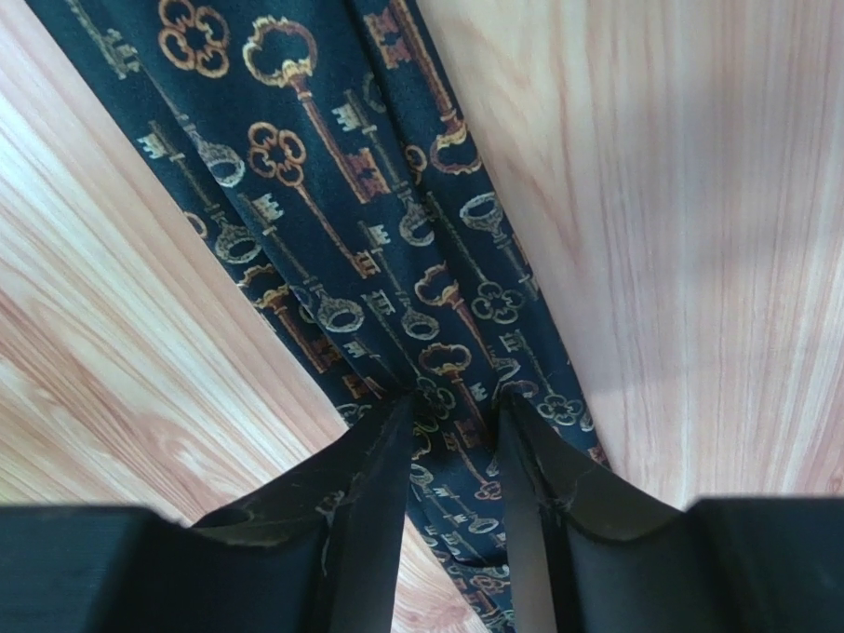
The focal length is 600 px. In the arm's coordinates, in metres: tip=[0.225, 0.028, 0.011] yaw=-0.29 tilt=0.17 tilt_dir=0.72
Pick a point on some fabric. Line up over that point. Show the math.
Fabric: pixel (324, 181)
Spot straight below the gripper: (448, 402)
Offset right in the picture ≈ -0.021 m
Offset up in the picture ≈ 0.061 m
Picture right, in the arm's axes = (cos(yaw), sin(yaw)) = (cos(-0.29), sin(-0.29)) = (0.958, -0.286)
Picture up, in the arm's axes = (-sin(yaw), cos(yaw)) = (0.286, 0.958)
Move = offset right × picture right + offset up × picture up = -0.021 × (0.958, -0.286) + 0.061 × (0.286, 0.958) = (-0.003, 0.064) m
New position = tip + move = (0.225, 0.028) + (-0.003, 0.064) = (0.222, 0.092) m
Length of the move = √((-0.003)² + 0.064²) = 0.064 m
Lined up to begin with (within 0.02 m)? 0.064 ≥ 0.02, so no
